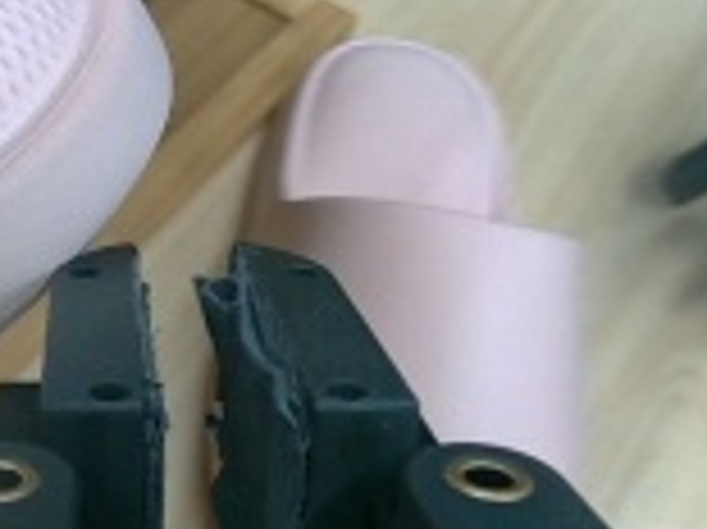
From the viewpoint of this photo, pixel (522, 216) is 16.4 inches away.
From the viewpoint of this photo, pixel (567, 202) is 16.9 inches away.
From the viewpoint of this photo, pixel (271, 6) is 17.3 inches away.
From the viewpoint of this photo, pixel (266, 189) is 14.7 inches away.
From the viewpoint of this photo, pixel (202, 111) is 15.5 inches away.
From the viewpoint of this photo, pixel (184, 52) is 16.4 inches away.
